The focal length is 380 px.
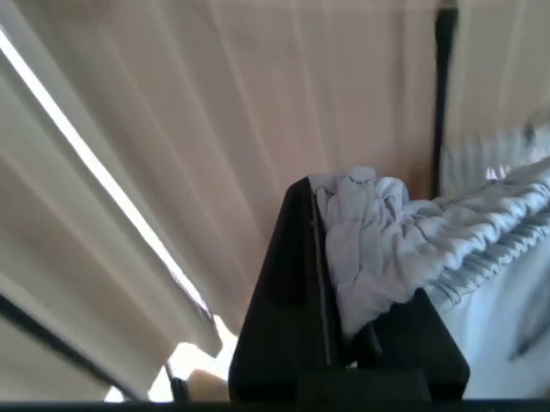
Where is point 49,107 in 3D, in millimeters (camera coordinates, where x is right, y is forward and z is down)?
(-311, 540, -137)

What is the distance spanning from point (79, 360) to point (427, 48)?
871 millimetres

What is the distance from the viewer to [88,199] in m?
0.67

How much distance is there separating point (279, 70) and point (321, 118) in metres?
0.14

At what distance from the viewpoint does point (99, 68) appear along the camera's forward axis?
562 mm

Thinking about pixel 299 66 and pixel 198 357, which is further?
pixel 198 357

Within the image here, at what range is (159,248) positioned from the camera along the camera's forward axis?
0.78 meters

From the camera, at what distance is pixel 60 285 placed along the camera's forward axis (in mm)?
751

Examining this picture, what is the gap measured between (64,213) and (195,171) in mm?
239

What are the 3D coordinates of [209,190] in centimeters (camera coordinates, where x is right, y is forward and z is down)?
(-12.9, 76.2, -3.1)

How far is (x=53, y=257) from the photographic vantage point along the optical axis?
28.49 inches

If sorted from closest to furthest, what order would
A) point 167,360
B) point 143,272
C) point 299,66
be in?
1. point 299,66
2. point 143,272
3. point 167,360

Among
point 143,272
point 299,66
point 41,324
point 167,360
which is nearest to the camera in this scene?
point 41,324

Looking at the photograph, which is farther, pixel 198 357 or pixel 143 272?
pixel 198 357

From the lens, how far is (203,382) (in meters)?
1.08

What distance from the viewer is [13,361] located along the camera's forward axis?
791mm

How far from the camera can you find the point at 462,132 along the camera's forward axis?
99.3 centimetres

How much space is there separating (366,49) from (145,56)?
40.6 cm

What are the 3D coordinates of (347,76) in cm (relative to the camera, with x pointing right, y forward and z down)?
(14.4, 74.3, -25.5)

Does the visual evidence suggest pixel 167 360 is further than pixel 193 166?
Yes

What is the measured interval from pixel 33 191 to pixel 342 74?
58.9 centimetres

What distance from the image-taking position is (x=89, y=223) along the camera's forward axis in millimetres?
711

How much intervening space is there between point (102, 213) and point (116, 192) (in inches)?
2.08
